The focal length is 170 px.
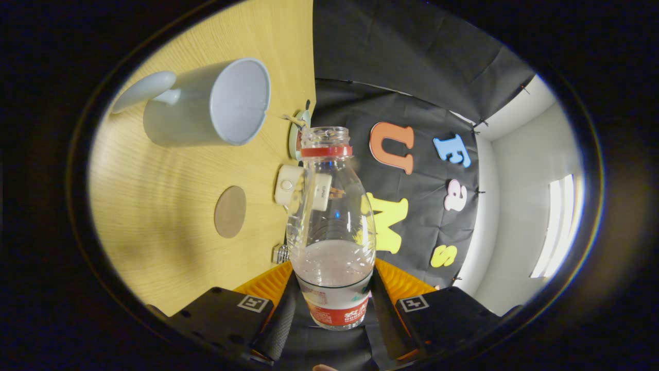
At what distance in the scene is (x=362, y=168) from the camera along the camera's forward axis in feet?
2.894

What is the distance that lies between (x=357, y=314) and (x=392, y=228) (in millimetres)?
850

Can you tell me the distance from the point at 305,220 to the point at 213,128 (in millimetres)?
80

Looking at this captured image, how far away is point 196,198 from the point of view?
18.1 centimetres

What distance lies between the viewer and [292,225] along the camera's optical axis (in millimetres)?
102

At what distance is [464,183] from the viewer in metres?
1.032

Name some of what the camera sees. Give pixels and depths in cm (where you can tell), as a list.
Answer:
- round brown coaster (230, 211): 27.0 cm
- bottle (332, 226): 9.4 cm
- grey-blue cup (217, 105)

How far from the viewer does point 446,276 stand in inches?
37.75

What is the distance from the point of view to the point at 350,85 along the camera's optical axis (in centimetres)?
89.8

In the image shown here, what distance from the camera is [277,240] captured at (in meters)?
0.538

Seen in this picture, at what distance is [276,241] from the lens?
0.529 meters

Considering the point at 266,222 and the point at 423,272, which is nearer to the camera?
the point at 266,222

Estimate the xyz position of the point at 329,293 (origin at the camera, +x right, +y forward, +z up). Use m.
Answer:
(-0.004, 0.096, -0.080)

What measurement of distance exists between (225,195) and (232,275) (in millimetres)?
202

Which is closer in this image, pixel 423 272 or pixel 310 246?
pixel 310 246

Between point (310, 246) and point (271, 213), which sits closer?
point (310, 246)

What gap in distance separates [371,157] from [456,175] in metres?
0.722

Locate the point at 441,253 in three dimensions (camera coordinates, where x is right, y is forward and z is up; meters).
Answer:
(0.769, 0.954, -0.502)
